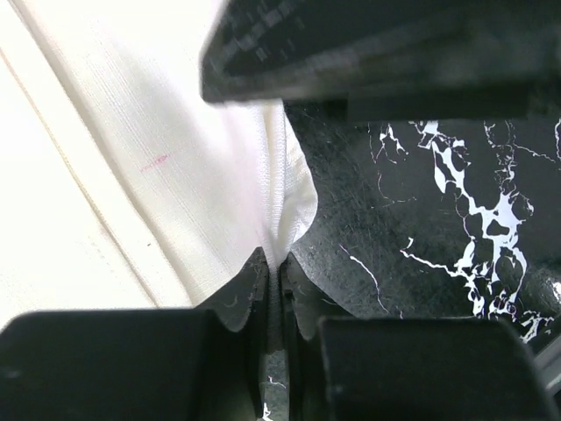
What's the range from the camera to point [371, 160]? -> 0.184 m from the camera.
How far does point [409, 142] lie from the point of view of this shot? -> About 0.188 m.
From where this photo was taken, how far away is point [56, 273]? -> About 0.148 m.
